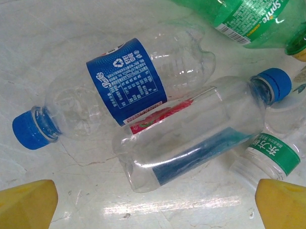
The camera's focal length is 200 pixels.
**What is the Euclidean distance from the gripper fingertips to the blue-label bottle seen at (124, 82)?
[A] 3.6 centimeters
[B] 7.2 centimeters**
B

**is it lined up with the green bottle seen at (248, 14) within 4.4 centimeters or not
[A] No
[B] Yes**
A

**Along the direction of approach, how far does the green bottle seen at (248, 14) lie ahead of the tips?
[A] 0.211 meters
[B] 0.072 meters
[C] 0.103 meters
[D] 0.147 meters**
C

